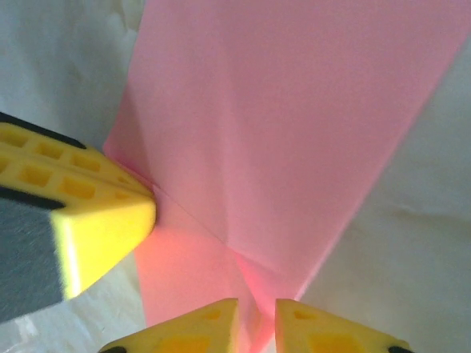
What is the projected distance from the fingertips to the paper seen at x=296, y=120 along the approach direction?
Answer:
2 cm
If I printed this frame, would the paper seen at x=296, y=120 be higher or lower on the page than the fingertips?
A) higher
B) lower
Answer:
A
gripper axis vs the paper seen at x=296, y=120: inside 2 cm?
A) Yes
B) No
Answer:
B
